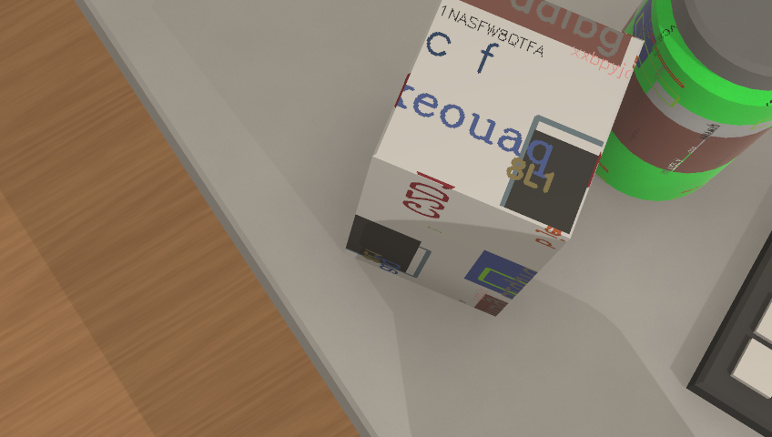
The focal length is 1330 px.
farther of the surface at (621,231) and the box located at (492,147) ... surface at (621,231)
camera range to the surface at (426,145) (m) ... 0.39
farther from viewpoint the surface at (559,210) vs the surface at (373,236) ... surface at (373,236)
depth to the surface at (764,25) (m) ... 0.39
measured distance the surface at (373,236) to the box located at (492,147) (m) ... 0.09
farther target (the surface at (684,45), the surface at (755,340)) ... surface at (755,340)
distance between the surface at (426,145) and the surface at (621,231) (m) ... 0.15
